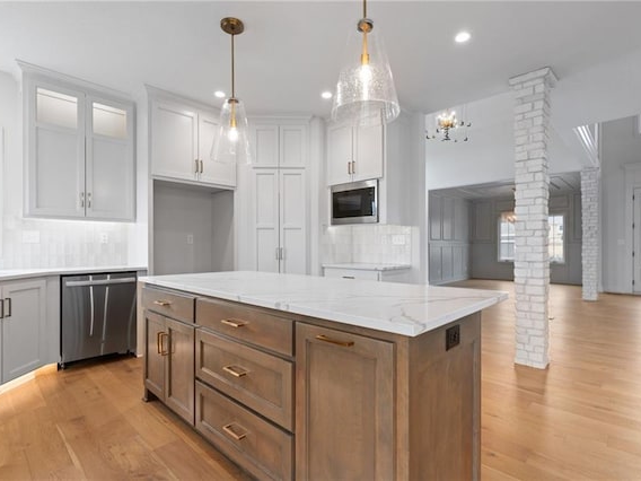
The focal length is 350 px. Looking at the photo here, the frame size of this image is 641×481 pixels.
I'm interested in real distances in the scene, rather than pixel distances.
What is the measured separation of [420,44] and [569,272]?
32.0 ft

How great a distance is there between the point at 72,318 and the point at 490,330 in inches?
183

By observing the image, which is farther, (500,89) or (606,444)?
(500,89)

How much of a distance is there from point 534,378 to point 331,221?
2588 millimetres

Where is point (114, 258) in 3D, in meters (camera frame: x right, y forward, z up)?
(-2.29, 3.79, -0.19)

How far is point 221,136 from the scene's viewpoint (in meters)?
2.34

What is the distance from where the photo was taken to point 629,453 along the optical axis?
1895 mm

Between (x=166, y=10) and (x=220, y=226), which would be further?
(x=220, y=226)

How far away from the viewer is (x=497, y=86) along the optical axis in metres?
3.51

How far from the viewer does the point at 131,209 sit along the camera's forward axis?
11.9 ft

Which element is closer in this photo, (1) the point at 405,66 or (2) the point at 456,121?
(1) the point at 405,66

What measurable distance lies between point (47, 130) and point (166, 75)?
1.19 meters

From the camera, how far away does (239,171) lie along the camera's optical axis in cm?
422

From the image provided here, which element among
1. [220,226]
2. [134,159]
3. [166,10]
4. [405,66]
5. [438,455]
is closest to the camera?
[438,455]

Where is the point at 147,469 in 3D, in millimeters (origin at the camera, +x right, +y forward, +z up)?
(-872, 1723, -1148)

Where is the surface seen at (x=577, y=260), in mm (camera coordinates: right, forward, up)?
(7018, 9759, -541)

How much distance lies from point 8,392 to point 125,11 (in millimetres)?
2928

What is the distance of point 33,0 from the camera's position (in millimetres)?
2179

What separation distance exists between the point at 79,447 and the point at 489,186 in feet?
29.3

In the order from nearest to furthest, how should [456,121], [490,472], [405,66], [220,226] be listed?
[490,472]
[405,66]
[220,226]
[456,121]

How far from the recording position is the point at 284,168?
4297 mm

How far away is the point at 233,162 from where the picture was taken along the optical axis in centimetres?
241

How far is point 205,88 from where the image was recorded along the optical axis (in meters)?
3.51
